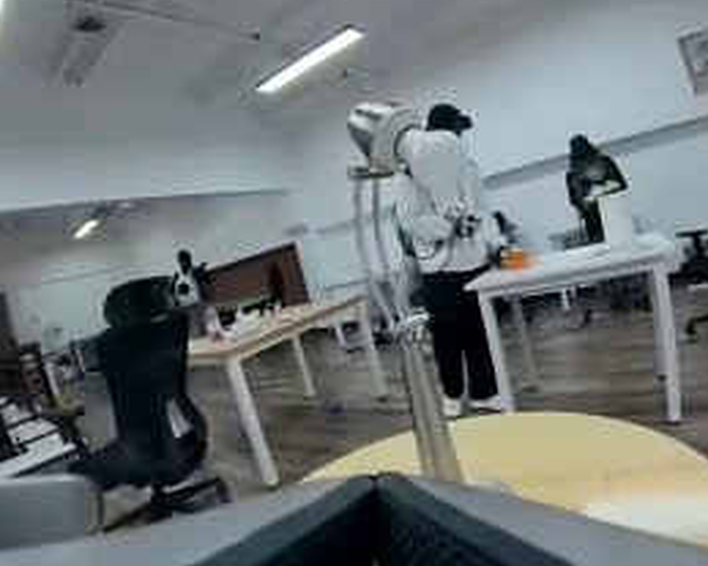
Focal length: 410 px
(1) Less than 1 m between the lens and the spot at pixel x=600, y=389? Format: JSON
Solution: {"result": false}
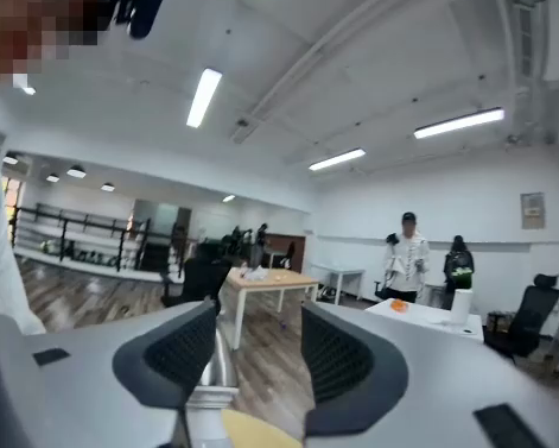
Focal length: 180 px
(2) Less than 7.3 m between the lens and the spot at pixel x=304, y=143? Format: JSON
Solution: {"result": true}
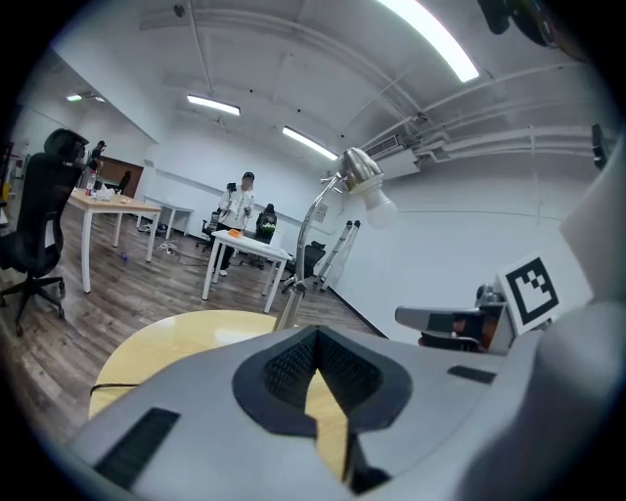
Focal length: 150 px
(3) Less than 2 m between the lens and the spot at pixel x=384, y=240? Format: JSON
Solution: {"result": false}
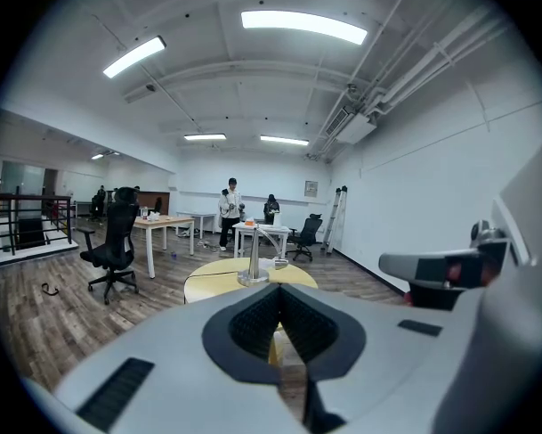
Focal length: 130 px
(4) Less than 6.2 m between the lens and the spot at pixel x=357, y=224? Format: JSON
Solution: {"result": true}
